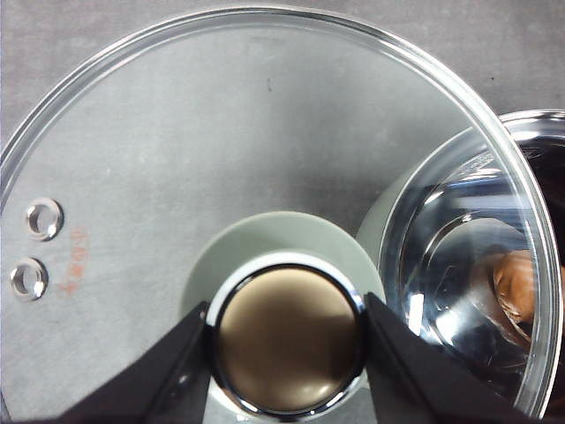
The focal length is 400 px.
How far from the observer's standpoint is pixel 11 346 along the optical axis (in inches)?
15.47

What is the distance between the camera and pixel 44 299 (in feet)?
1.319

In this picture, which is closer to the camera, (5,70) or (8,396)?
(8,396)

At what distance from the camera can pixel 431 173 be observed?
27.4cm

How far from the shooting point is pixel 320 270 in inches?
4.37

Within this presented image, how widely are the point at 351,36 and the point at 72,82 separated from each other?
10.9 centimetres

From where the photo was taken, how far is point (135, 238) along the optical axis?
0.412 meters

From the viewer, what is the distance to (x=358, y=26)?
16.0 centimetres

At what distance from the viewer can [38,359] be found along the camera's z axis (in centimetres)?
39.0

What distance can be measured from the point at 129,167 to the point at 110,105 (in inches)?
2.99

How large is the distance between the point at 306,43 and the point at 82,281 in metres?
0.346

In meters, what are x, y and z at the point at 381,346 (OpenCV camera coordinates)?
(0.021, 0.032, 0.095)

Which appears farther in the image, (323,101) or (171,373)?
(323,101)

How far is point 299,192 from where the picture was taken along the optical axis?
41.6cm

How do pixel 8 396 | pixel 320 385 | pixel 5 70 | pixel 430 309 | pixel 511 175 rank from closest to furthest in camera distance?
pixel 320 385 → pixel 511 175 → pixel 430 309 → pixel 8 396 → pixel 5 70

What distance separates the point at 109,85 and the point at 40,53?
3.76 inches

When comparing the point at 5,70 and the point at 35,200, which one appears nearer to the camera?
the point at 35,200

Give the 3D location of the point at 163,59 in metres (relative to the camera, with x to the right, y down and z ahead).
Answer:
(-0.146, -0.171, 0.453)

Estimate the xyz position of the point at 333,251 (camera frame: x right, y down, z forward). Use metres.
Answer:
(0.013, 0.013, 0.134)

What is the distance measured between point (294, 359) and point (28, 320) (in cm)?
39.8

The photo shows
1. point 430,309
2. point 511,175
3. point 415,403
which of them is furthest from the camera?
point 430,309

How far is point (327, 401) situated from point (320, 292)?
0.029m

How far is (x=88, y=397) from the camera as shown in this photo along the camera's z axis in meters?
0.074
